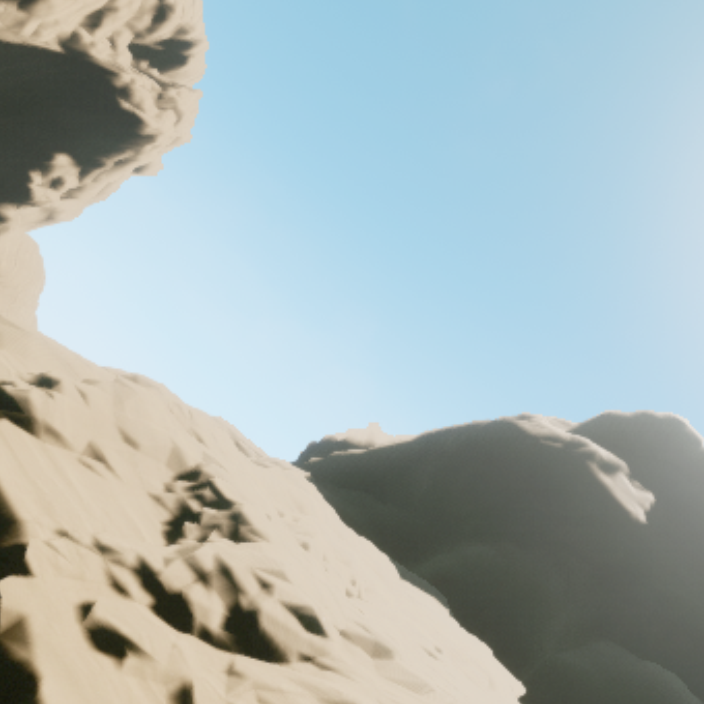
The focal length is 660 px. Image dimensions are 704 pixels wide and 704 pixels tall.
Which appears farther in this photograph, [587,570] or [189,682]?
[587,570]

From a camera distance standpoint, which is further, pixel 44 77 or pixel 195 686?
pixel 44 77

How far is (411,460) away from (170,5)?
1760 inches

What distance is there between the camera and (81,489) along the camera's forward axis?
14.2 m

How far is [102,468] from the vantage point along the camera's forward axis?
613 inches

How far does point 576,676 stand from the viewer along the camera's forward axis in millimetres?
35062

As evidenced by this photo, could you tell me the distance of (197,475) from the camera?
59.0 ft

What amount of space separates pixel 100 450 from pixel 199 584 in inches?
181

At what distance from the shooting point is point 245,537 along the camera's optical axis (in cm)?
1605

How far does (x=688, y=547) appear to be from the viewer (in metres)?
47.8

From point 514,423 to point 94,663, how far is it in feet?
149

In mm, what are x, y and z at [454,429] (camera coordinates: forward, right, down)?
(53703, 8604, 6285)

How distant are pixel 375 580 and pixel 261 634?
36.1ft

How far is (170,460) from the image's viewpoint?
1784cm

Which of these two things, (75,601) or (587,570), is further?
(587,570)

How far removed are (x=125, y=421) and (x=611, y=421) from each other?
165 ft

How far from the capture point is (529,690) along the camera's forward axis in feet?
112

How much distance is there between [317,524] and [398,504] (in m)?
28.9

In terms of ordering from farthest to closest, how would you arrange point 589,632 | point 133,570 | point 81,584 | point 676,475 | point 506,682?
point 676,475
point 589,632
point 506,682
point 133,570
point 81,584

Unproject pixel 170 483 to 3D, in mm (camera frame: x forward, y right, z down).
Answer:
(17150, -4455, 3284)

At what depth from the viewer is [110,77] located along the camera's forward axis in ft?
188

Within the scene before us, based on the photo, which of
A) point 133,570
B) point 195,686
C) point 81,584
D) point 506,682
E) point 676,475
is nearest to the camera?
point 195,686

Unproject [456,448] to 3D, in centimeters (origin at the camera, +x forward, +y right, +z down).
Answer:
(5196, 848, 755)
